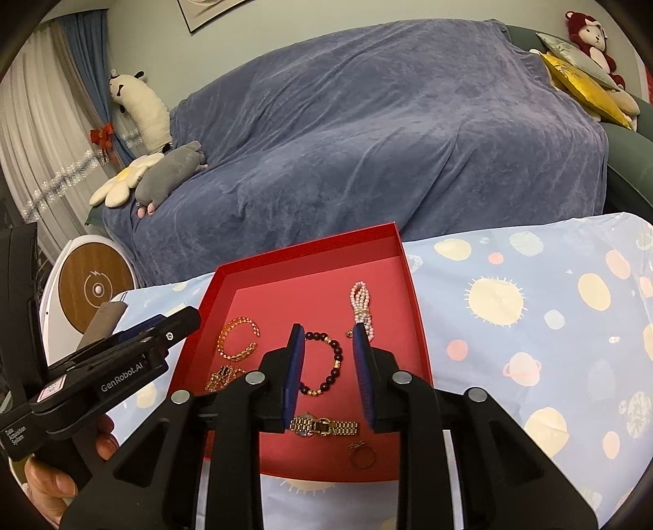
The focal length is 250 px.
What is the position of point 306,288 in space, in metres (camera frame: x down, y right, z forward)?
(0.029, -0.026, 0.309)

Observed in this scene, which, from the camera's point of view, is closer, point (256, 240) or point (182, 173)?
point (256, 240)

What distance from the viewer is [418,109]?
2.481 ft

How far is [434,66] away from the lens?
30.18 inches

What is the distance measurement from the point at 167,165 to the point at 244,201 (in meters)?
0.61

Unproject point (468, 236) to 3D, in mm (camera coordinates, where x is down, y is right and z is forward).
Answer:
(-37, 185, 290)

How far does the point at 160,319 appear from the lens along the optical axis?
7.05 inches

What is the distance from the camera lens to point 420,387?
0.07m

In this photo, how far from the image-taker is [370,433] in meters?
0.16

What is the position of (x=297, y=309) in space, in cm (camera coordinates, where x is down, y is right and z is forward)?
(5.2, -3.4, 28.8)

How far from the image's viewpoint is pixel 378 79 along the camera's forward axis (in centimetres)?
81.7

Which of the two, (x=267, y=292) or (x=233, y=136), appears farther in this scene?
(x=233, y=136)

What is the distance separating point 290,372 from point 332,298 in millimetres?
198

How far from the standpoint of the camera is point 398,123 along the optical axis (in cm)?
70.5

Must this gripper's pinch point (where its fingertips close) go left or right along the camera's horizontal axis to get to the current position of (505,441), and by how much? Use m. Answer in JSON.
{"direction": "right", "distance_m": 0.050}

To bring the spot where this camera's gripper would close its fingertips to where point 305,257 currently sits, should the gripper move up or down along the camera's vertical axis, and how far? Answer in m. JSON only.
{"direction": "up", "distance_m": 0.045}

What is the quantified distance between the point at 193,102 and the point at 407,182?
1368 mm

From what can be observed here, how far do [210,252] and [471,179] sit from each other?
0.94 meters

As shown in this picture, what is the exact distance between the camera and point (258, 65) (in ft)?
3.28

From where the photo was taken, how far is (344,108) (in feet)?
2.88

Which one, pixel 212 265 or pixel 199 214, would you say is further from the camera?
pixel 212 265

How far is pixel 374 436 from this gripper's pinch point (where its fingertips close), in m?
0.11

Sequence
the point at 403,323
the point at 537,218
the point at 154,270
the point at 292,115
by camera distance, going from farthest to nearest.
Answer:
the point at 154,270 → the point at 292,115 → the point at 537,218 → the point at 403,323

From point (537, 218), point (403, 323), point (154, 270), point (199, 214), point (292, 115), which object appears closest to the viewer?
point (403, 323)

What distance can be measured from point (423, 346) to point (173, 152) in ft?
4.53

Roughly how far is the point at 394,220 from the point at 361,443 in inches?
24.65

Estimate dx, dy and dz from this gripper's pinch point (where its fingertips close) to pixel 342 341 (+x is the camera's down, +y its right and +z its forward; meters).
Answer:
(0.039, 0.014, 0.110)
